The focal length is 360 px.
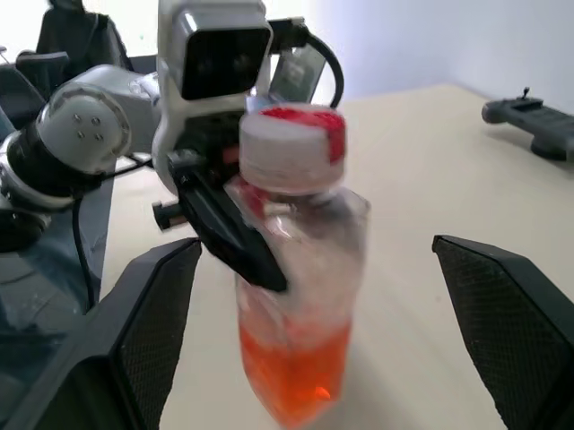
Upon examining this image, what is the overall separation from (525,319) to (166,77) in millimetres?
180

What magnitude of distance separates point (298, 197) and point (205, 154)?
0.074 meters

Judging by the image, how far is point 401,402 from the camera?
252 mm

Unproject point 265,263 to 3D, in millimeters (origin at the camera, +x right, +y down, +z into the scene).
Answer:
(-7, 18, 135)

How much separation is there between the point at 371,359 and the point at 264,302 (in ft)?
0.553

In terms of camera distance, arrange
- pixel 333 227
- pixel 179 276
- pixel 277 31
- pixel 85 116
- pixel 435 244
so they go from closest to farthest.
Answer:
pixel 179 276 < pixel 435 244 < pixel 333 227 < pixel 277 31 < pixel 85 116

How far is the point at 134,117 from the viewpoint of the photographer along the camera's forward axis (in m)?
0.257

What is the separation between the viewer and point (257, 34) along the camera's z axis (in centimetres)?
16.5

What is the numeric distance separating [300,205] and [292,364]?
9.0 cm

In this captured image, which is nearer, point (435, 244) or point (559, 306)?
point (559, 306)

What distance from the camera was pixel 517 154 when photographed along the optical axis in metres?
0.556

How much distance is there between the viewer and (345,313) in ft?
0.546

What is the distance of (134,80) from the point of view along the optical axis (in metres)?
0.263

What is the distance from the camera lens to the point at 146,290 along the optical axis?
68 millimetres

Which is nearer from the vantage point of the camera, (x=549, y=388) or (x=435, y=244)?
(x=549, y=388)

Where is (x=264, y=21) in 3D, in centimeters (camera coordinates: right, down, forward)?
(-0.9, -9.3, 16.5)

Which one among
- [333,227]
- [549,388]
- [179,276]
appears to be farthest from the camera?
[333,227]

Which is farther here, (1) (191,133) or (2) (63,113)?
(2) (63,113)

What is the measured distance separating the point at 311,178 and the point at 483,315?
0.226 ft

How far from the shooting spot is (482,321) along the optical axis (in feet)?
0.262

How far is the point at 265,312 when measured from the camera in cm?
16.1

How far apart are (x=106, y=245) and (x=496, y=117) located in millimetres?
623

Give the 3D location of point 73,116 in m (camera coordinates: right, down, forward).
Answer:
(-0.150, -0.072, 0.249)
